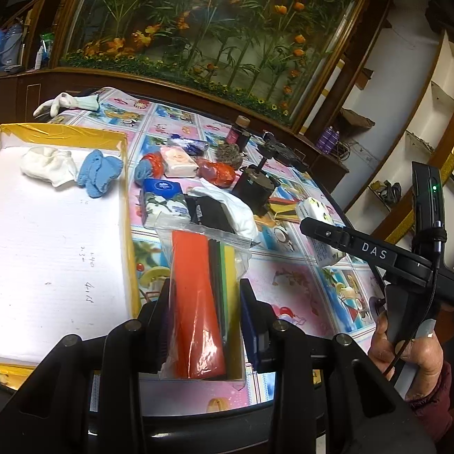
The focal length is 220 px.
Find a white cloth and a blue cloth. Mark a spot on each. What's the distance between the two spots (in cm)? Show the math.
White cloth: pixel (239, 213), depth: about 27.0 cm
Blue cloth: pixel (97, 170), depth: about 22.8 cm
Offset across the image: about 17.8 cm
Depth offset = 27.0 - 22.8 = 4.2 cm
Distance = sqrt(offset across the image^2 + depth offset^2) = sqrt(17.8^2 + 4.2^2) = 18.3 cm
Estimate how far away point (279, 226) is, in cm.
36.1
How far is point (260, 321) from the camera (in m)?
0.080
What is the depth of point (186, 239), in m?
0.116
